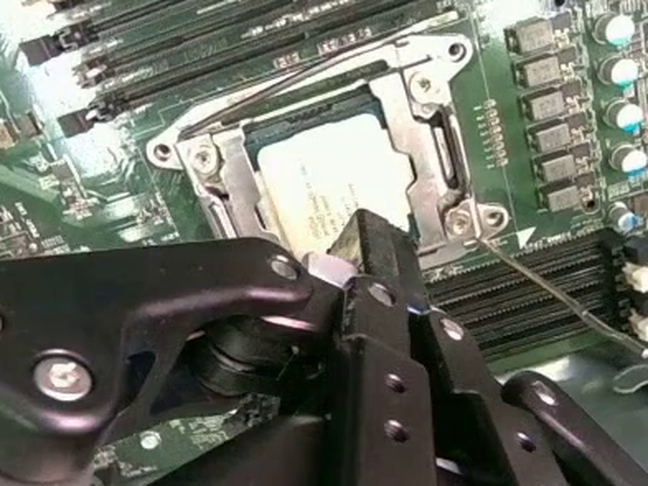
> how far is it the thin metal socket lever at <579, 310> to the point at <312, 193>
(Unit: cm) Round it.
11 centimeters
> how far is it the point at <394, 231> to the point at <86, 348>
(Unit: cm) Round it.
10 centimeters
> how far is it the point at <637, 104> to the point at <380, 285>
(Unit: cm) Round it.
13 centimeters
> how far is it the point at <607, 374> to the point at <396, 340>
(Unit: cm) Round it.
16 centimeters
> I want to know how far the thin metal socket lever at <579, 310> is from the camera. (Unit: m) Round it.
0.23 meters
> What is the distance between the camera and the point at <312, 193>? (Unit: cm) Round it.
21 centimeters
